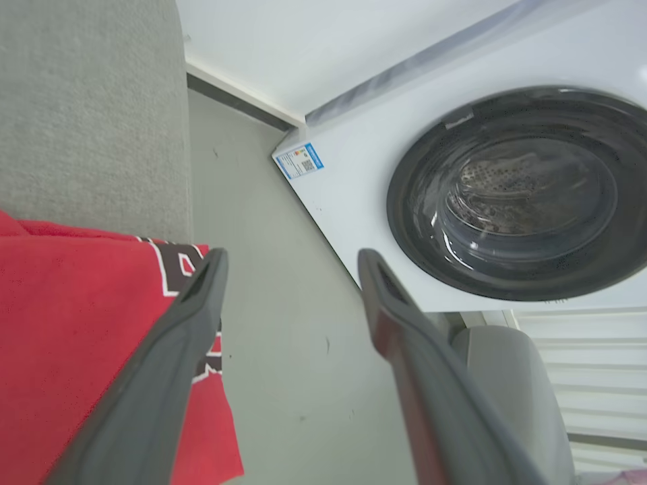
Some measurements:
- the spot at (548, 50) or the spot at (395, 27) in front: the spot at (548, 50)
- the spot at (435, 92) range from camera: 21.9 inches
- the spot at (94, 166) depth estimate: 6.2 inches
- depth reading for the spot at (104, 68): 6.7 inches
